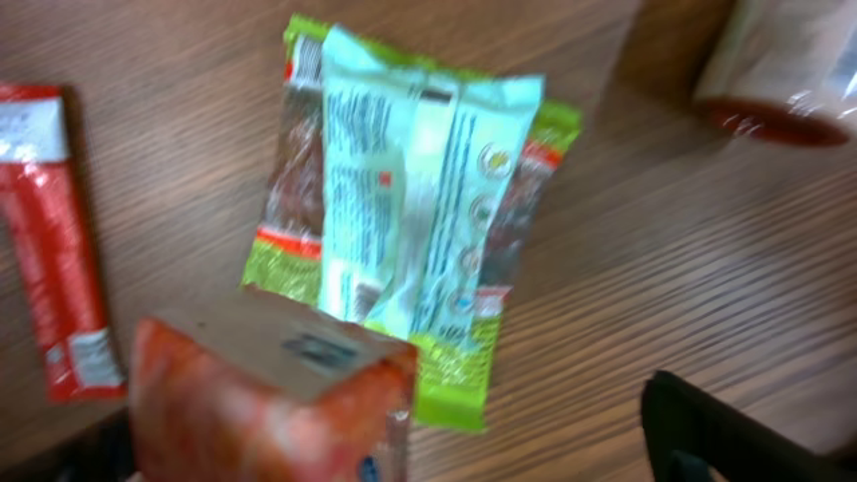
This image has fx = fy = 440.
How far is the fingertip position from the red soft packet at <40, 202>?

19.5 centimetres

State whether the barcode at <97, 370> appears left or right of the gripper.

Left

Is the barcode at <97, 370> still farther away than 4 centimetres along the line the tool tip is pointing?

Yes

